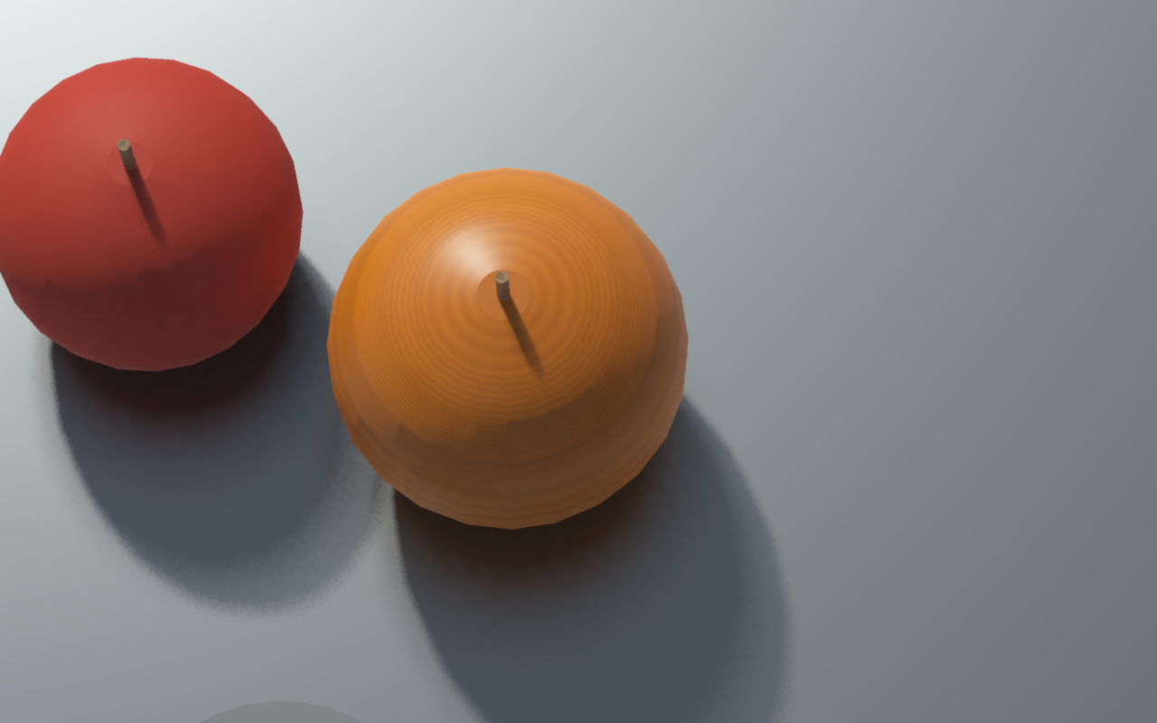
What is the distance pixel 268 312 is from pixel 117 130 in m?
0.065

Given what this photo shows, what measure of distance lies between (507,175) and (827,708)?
0.407 ft

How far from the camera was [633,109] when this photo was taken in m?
0.893

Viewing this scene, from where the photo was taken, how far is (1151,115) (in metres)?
0.891

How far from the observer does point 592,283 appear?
2.675 feet

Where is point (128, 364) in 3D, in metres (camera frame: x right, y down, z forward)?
(-0.089, 0.001, 0.848)

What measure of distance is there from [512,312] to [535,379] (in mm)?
13

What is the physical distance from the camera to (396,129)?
2.926 ft

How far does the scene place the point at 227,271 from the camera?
32.82 inches

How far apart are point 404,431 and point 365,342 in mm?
19

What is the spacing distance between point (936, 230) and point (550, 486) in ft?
0.372

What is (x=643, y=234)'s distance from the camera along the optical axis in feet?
2.740

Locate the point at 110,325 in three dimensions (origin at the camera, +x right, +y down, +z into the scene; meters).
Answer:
(-0.091, -0.007, 0.835)

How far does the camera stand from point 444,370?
0.811 metres

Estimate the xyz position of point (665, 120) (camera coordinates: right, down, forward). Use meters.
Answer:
(0.018, -0.050, 0.892)

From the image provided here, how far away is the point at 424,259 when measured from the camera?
817mm

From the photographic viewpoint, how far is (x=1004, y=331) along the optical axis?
34.51 inches
